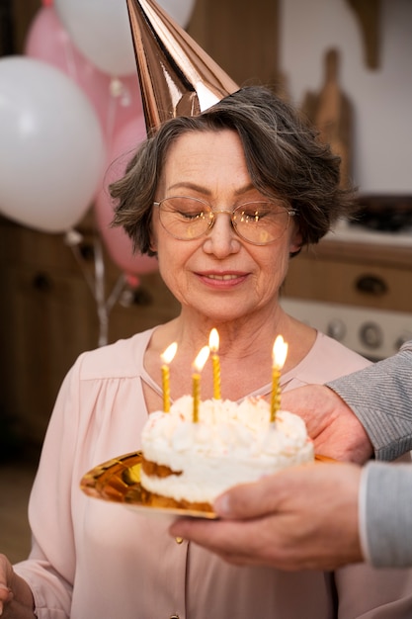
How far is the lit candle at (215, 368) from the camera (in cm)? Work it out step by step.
Endpoints: (213, 328), (215, 399)
Physical span ≈ 5.9 cm
Span in pixels = √((215 - 213)² + (399 - 328)²) = 71 px
Focal length ≈ 1370 px
Depth = focal length · physical span / span in pixels = 1370 · 5.9 / 71 = 113.8 cm
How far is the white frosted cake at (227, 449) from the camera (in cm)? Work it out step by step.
Endpoints: (141, 450), (313, 455)
Physical span ≈ 13.6 cm
Span in pixels = √((313 - 141)² + (455 - 450)²) = 172 px
Depth = focal length · physical span / span in pixels = 1370 · 13.6 / 172 = 108.3 cm
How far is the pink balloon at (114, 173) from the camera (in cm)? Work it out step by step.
Endpoints: (127, 122), (140, 275)
Physical span ≈ 24.0 cm
Span in pixels = √((140 - 127)² + (275 - 122)²) = 154 px
Depth = focal length · physical span / span in pixels = 1370 · 24.0 / 154 = 213.5 cm
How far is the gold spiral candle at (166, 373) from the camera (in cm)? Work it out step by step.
Endpoints: (172, 342), (164, 412)
Physical span ≈ 5.7 cm
Span in pixels = √((172 - 164)² + (412 - 342)²) = 70 px
Depth = focal length · physical span / span in pixels = 1370 · 5.7 / 70 = 111.6 cm
